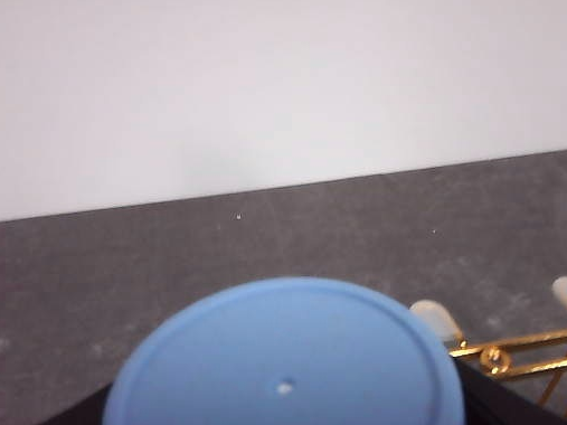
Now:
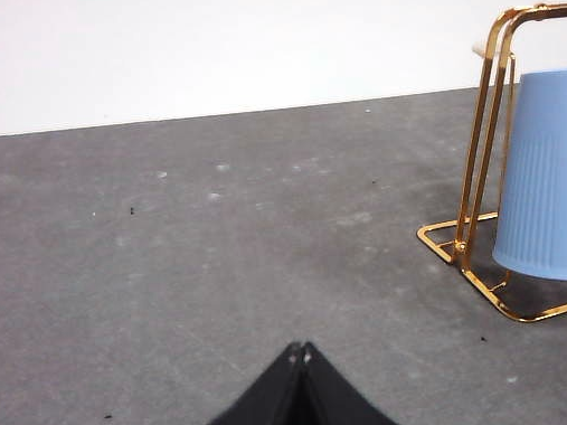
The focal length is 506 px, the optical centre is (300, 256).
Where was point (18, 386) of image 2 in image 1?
out of view
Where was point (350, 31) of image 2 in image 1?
[222, 136]
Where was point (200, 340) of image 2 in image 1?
out of view
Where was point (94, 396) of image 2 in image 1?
out of view
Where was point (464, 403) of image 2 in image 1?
out of view
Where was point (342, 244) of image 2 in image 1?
out of view
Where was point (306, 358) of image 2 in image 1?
on the gripper
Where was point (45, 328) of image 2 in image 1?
out of view
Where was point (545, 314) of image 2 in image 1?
out of view
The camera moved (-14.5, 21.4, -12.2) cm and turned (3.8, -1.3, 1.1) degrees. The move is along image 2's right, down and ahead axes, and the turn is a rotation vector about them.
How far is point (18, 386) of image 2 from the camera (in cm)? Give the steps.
Same point in image 1: out of view, so can't triangulate
Depth ≈ 28.2 cm
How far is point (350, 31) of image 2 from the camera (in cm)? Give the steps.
Same point in image 1: (222, 136)
Lens distortion: small
Without the rotation = (222, 136) rotated by (-3.8, 1.3, -1.1) degrees = (233, 173)
Disparity in y = 173 - 31 = 142 px
Pixels from centre = 173 - 256 = -83 px
Depth = (focal length · move down - pixels from centre · move ahead) / disparity = (506 · 21.4 - (-83) · (-12.2)) / 142 = (10828.4 - 1012.6) / 142 = 9815.8 / 142 = 69.1 cm
